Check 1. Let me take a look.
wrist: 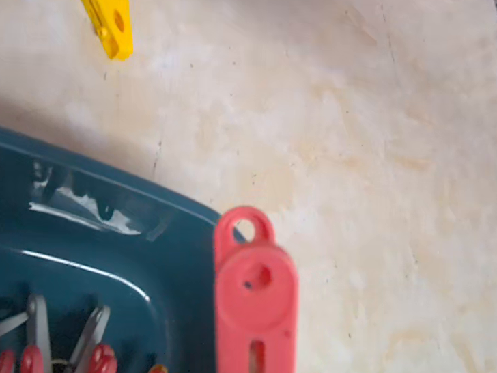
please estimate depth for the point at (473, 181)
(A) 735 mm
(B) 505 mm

B

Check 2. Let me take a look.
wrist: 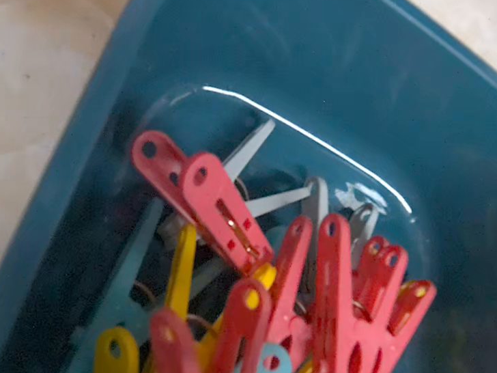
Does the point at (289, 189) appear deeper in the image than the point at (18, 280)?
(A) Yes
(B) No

A

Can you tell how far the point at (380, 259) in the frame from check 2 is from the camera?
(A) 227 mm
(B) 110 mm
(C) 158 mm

C

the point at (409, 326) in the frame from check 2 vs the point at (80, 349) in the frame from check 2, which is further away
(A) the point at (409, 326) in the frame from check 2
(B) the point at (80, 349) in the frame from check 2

A

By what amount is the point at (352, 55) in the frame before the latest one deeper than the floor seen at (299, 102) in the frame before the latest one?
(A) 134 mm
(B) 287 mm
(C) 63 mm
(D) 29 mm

C

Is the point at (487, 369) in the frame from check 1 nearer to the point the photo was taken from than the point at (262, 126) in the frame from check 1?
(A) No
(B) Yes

A

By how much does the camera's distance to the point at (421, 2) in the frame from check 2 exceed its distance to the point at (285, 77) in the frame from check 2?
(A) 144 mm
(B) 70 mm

B

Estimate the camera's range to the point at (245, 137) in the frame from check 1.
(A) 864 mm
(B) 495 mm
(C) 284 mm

C

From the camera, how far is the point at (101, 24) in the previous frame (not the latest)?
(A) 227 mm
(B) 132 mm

A

